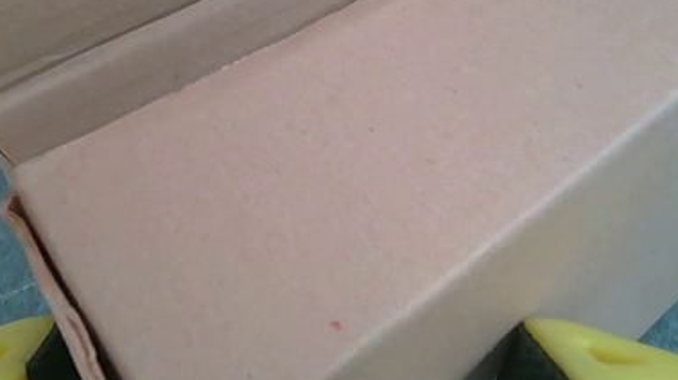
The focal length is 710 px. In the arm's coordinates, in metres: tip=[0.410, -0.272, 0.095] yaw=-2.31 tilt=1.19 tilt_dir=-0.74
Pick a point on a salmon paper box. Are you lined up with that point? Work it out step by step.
Salmon paper box: at (361, 58)
Spot straight below the gripper: (296, 352)
Error right in the image ≈ 0.010 m
Error up in the image ≈ 0.028 m
Image right, in the arm's axes = (cos(yaw), sin(yaw)) = (cos(-2.31), sin(-2.31)) = (-0.674, -0.739)
Image up, in the arm's axes = (-sin(yaw), cos(yaw)) = (0.739, -0.674)
Move = error right × image right + error up × image up = 0.010 × (-0.674, -0.739) + 0.028 × (0.739, -0.674) = (0.014, -0.026) m
Goal = tip + move = (0.410, -0.272) + (0.014, -0.026) = (0.424, -0.298) m
Length of the move = √(0.014² + (-0.026)²) = 0.030 m
Lined up (within 0.02 m)? 0.030 ≥ 0.02, so no
